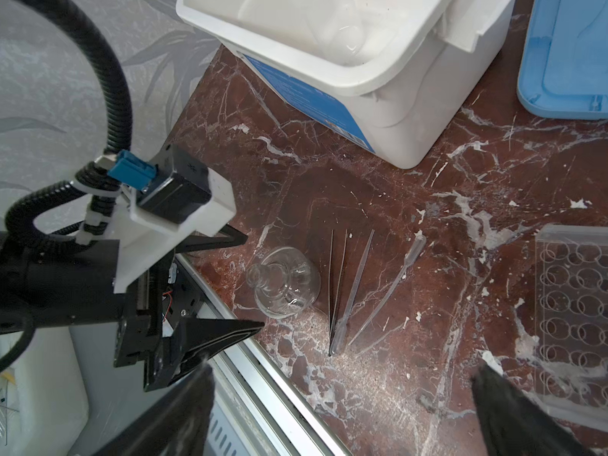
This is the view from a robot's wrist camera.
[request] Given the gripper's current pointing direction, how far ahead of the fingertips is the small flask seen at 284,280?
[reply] Something like 17 cm.
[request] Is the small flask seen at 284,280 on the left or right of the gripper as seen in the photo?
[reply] My answer: left.
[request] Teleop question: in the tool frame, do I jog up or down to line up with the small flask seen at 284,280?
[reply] For pointing at the small flask seen at 284,280, the required vertical shift in the gripper's frame is down.
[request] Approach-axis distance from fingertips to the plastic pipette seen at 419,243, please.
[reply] About 18 cm.
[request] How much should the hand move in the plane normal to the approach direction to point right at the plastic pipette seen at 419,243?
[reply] The gripper should go 9 cm to the right and 5 cm down.
